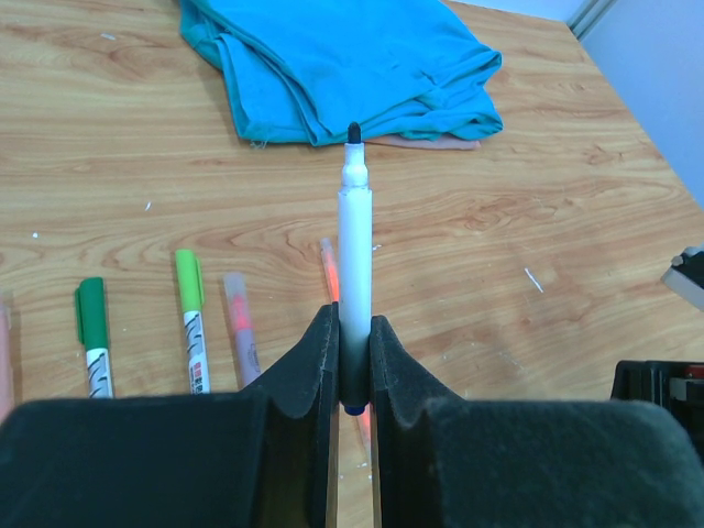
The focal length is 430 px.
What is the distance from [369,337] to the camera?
12.3 cm

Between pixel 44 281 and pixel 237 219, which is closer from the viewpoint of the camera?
pixel 44 281

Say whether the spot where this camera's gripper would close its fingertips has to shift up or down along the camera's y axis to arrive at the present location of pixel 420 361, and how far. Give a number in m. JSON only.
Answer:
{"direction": "down", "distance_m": 0.048}

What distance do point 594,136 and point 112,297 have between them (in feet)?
1.91

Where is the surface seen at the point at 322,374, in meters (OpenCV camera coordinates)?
(-0.008, 0.023, 0.093)

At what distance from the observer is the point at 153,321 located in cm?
25.1

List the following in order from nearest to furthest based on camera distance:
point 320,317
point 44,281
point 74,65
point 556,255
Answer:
point 320,317, point 44,281, point 74,65, point 556,255

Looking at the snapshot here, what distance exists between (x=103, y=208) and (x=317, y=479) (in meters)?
0.26

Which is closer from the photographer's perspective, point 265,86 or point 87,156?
point 87,156

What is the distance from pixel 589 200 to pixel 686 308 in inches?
6.11

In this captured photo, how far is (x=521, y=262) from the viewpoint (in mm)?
395

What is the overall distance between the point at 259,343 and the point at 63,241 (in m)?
0.13

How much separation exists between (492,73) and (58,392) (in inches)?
18.02

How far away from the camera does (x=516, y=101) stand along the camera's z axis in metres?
0.53

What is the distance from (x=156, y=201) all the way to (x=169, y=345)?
0.332ft

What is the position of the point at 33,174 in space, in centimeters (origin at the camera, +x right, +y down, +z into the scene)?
(-20.3, -5.8, 26.4)

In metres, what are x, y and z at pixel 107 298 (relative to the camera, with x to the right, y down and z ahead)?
(-0.146, 0.018, 0.247)

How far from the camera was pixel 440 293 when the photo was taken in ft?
1.12

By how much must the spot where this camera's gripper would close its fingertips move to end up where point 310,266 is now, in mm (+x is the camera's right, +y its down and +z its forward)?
(-34, -19, 159)

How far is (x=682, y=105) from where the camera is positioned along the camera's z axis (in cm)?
62.9

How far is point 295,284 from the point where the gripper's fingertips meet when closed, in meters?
0.15

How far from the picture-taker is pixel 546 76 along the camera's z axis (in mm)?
591

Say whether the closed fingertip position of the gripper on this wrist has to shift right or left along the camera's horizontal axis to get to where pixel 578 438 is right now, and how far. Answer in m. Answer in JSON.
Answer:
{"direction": "right", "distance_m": 0.017}

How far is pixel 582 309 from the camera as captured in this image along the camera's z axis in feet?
1.30

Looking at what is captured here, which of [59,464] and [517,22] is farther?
[517,22]

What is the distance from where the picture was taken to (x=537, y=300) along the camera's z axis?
0.38 metres

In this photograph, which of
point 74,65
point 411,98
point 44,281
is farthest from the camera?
point 411,98
